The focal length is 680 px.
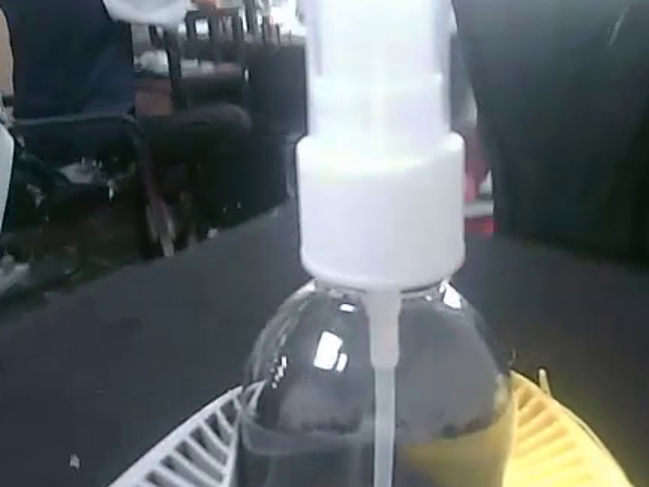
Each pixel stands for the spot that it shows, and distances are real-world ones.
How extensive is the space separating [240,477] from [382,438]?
1.02 inches

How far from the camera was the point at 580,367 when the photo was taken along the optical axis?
32.2cm

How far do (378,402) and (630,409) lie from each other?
24.4cm

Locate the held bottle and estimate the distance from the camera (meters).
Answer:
(342, 445), 0.092 meters

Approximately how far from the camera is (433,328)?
94 mm

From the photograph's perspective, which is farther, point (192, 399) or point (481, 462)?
point (192, 399)

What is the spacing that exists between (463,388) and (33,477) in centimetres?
24.8

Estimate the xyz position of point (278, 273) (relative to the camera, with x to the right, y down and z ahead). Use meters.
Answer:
(-0.030, 0.019, 0.441)

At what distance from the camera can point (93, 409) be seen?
1.061 feet

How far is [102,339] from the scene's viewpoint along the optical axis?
378 mm

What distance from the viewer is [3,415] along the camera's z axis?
32.2 cm

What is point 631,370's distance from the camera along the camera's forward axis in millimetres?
317

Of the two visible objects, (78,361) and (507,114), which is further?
(507,114)

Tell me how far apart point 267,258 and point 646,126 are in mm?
273

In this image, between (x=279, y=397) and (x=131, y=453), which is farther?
(x=131, y=453)

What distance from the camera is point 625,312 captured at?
36.3 centimetres

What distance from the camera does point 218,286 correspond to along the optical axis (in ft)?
1.40

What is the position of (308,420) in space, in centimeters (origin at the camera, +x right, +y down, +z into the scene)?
(-0.2, 2.5, 9.4)
